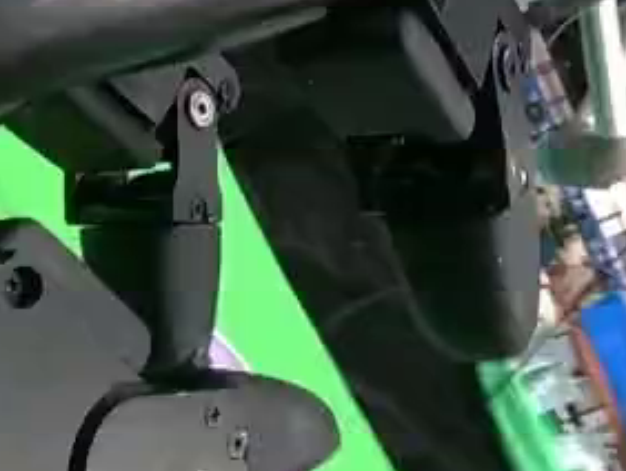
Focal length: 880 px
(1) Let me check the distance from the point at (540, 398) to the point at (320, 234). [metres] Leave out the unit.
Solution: 0.365
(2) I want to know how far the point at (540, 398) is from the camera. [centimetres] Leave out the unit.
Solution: 113.7
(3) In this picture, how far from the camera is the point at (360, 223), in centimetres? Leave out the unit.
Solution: 107.9
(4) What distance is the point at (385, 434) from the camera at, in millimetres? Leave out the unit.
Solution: 1119
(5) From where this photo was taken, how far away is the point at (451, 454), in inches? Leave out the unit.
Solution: 43.7
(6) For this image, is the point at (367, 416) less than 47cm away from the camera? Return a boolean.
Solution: false
